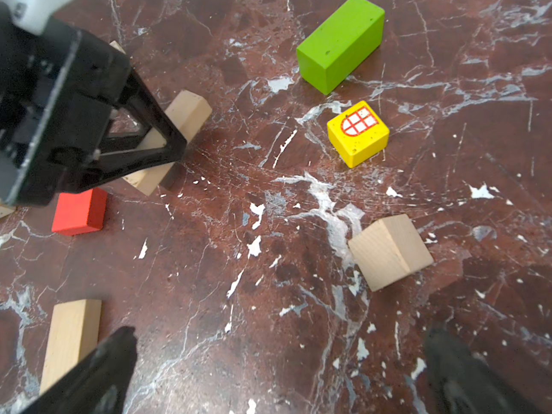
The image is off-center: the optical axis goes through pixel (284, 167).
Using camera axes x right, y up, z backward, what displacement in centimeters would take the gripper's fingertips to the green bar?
(5.0, 14.0, -10.8)
